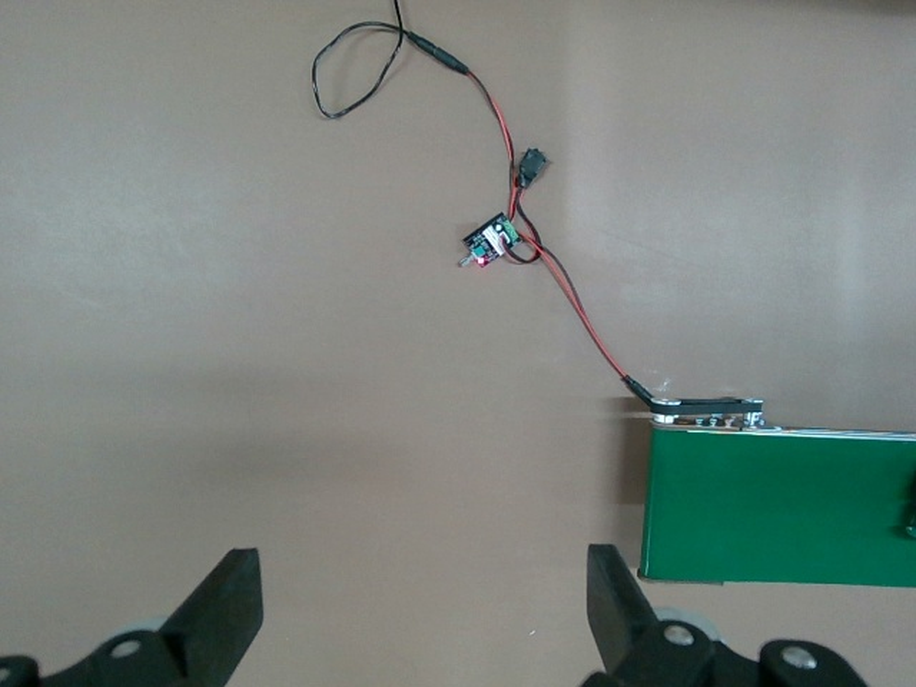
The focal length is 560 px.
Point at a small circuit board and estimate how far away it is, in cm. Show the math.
Location: (488, 242)
Opposite edges: (459, 262), (513, 226)
Span in pixels = sqrt((513 - 459)^2 + (262 - 226)^2) = 65 px
Real span: about 6.5 cm
Distance from the camera = focal length * real span / span in pixels = 560 * 6.5 / 65 = 56.0 cm
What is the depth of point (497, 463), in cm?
59.5
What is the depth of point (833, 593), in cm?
61.6
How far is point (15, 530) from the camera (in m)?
0.590
